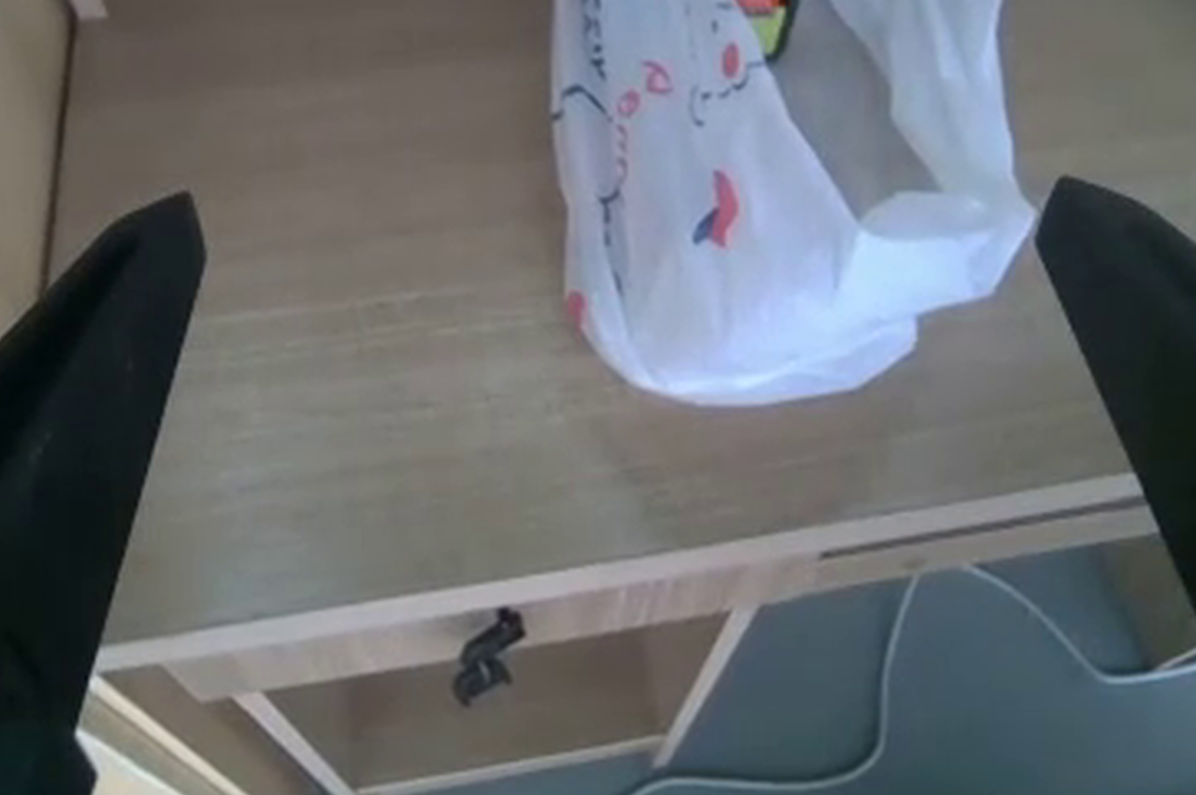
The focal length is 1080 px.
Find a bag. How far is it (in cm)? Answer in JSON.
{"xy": [796, 205], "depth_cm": 34.4}
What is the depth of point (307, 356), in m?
0.453
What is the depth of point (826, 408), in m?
0.441
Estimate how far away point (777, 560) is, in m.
0.417
